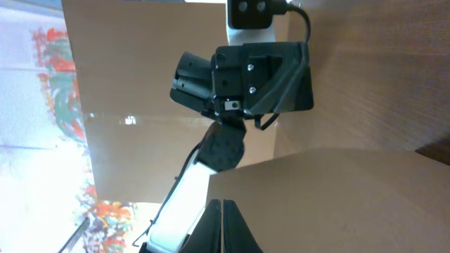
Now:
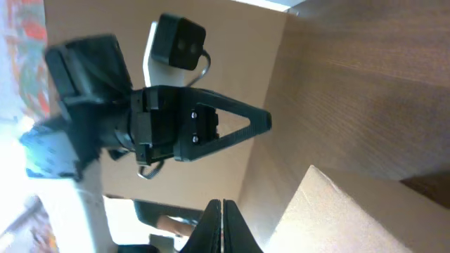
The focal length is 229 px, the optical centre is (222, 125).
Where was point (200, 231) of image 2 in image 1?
on the gripper
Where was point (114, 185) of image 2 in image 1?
[151, 194]
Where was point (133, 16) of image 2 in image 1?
[146, 37]
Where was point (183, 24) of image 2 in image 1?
moved
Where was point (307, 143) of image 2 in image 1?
[326, 129]
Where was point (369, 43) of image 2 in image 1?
[369, 24]
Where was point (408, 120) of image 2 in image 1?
[414, 93]
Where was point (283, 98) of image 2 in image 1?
hidden
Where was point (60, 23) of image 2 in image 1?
[85, 55]
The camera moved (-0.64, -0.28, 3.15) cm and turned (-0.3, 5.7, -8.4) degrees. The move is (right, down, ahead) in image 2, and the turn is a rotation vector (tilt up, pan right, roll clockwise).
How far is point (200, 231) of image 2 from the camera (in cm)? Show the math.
Match in image 1: it moves with the camera, so can't triangulate
Estimated depth ≈ 6.6 cm
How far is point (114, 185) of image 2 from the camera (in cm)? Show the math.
Match in image 1: (151, 194)
Lens distortion: small
Corrected for the turn = (151, 194) rotated by (0.3, -5.7, 8.4) degrees = (116, 182)
Disparity in y = 182 - 185 = -3 px, too small to triangulate
Estimated depth ≈ 90.2 cm
